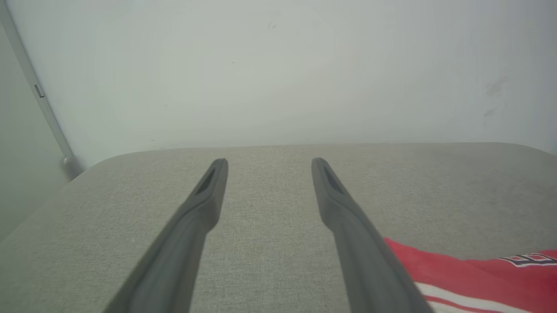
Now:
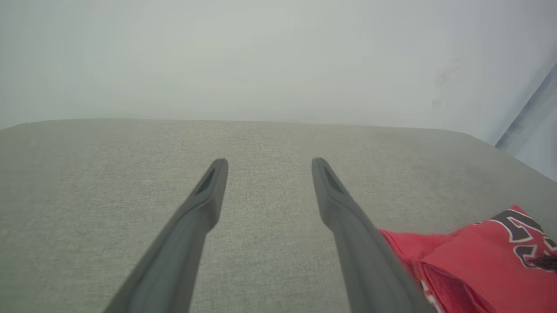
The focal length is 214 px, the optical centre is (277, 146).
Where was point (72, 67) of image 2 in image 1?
[153, 108]
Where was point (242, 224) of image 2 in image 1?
[312, 235]
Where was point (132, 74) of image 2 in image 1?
[199, 110]
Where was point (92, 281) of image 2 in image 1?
[205, 277]
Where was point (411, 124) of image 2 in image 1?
[463, 138]
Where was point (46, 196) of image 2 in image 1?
[157, 213]
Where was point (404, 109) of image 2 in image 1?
[453, 123]
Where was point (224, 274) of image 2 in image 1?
[304, 276]
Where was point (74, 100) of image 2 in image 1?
[153, 134]
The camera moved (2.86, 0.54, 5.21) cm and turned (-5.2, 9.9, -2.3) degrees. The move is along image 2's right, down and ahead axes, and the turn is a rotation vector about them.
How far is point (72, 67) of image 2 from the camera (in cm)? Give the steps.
Match in image 1: (153, 108)
Lens distortion: too large to triangulate
Depth ~ 49.5 cm
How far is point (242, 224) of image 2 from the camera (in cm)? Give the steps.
Match in image 1: (312, 235)
Lens distortion: small
With the camera's turn undone = (312, 235) rotated by (5.2, -9.9, 2.3) degrees = (271, 213)
Shift in x = 271 - 242 = 29 px
Pixels from centre = 271 - 277 = -6 px
Depth = (focal length * move right - pixels from centre * move ahead) / shift = (214 * 2.86 - (-6) * 5.21) / 29 = (612.04 - (-31.26)) / 29 = 643.3 / 29 = 22.2 cm
